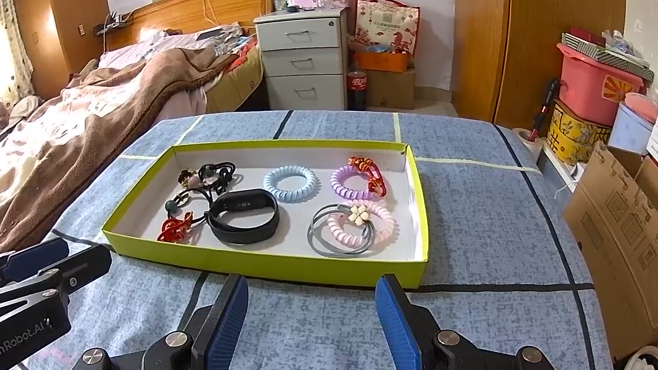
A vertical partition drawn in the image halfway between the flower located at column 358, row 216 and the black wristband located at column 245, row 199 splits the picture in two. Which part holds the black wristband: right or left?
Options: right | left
left
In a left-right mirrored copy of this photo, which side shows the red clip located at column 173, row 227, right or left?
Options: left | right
right
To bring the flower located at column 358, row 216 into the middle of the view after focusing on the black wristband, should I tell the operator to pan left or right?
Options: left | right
right
